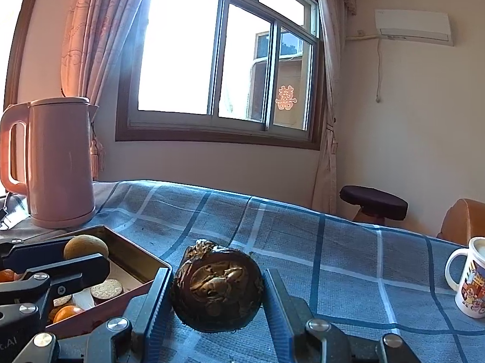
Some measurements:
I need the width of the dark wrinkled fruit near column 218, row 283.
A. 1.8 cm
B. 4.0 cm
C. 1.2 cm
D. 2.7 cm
B
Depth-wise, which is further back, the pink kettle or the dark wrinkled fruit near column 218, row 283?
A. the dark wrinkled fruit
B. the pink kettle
B
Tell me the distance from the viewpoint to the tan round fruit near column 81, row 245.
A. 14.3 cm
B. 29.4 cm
A
